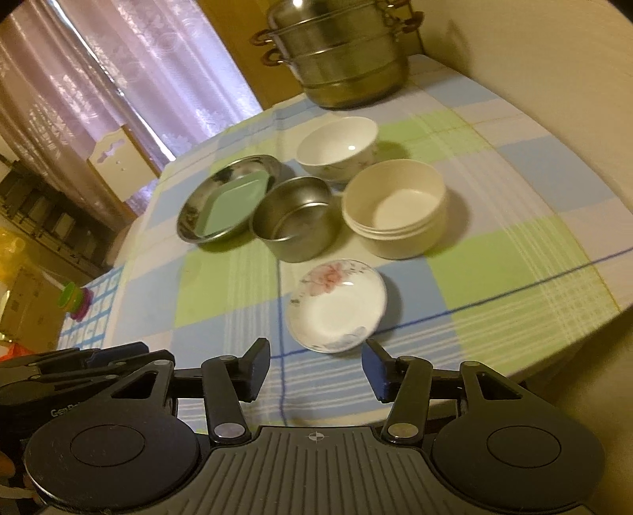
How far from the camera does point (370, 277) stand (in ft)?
0.976

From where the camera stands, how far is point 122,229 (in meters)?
2.029

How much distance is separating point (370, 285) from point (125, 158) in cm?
163.2

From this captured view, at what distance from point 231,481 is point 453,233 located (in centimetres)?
32.2

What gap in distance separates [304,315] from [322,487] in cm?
27.1

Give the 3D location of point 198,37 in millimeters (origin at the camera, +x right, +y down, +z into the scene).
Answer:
(-626, -1268, 1113)

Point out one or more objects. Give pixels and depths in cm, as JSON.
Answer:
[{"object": "saucer", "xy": [336, 305], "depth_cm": 31.0}, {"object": "green plate", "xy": [234, 202], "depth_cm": 51.3}]

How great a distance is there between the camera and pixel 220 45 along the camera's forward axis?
1165 mm

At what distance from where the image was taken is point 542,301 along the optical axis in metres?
0.219

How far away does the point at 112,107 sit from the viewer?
4.101 feet

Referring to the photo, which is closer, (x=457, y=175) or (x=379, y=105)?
(x=457, y=175)

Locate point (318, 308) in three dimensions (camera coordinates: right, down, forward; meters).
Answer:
(0.003, 0.037, 0.315)

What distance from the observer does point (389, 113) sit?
1.624 feet

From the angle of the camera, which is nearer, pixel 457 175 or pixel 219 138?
pixel 457 175

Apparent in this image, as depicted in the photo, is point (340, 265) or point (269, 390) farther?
point (340, 265)

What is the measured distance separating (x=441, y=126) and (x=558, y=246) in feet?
0.937

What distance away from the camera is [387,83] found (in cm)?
49.9

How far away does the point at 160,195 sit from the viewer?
700mm
